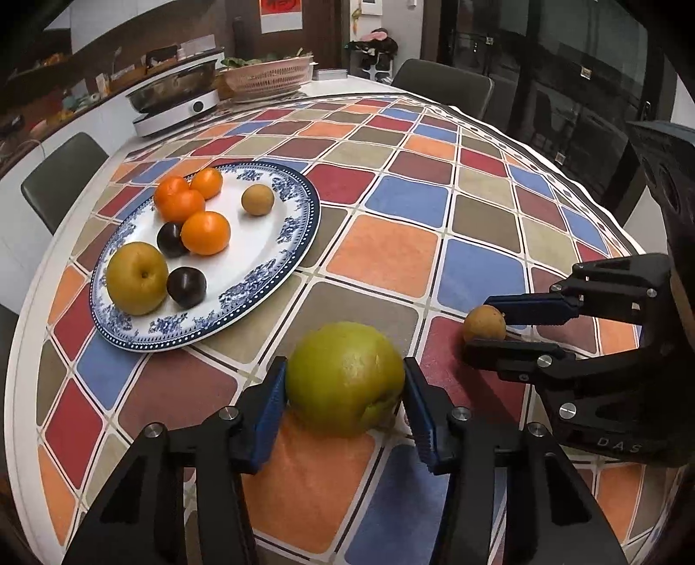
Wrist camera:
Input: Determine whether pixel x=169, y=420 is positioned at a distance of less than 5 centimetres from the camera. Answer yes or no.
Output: No.
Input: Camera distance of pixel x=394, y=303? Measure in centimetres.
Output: 15.7 centimetres.
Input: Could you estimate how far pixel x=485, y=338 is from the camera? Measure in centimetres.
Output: 12.3 centimetres.
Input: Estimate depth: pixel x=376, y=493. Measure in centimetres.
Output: 9.6 centimetres.
